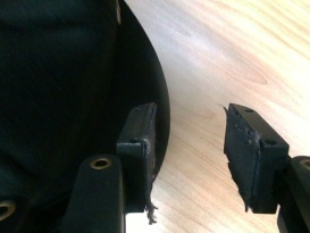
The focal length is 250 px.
The surface at (x=225, y=58) lies at roughly 0.267 metres from the camera.
From the viewpoint of this photo, the surface at (x=254, y=28) is 0.267 metres away.
Relative to the camera, the surface at (x=204, y=168) sits at a depth of 0.256 metres.
Looking through the camera, the surface at (x=163, y=66) is about 0.275 metres away.
In camera coordinates, the surface at (x=178, y=37) has a depth of 0.277 metres.
Looking through the camera, the surface at (x=248, y=82) is about 0.261 metres away.
